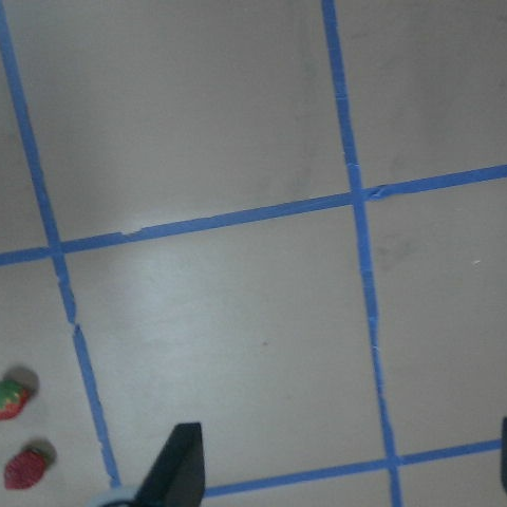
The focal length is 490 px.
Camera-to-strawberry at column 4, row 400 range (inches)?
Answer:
Approx. 15.5 in
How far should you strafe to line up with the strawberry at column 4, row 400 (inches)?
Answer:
10.3 in left
